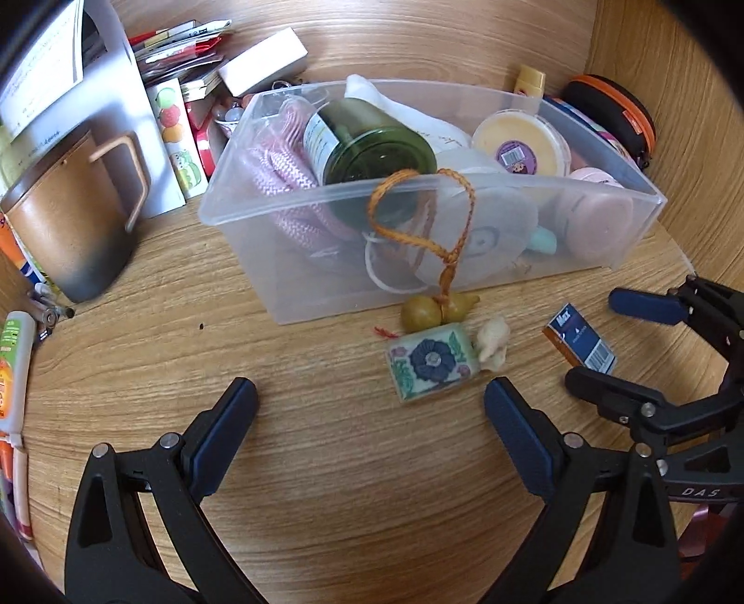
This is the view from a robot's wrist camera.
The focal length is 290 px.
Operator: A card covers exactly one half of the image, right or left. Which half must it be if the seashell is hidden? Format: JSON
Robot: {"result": "right"}
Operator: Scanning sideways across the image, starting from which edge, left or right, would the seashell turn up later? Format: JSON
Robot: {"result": "left"}
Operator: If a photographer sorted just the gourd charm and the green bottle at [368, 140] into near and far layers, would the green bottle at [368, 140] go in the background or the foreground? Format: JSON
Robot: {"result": "the foreground"}
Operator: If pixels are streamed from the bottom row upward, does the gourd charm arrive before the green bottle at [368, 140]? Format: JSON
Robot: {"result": "yes"}
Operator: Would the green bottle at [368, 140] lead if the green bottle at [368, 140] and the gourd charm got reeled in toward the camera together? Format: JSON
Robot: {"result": "yes"}
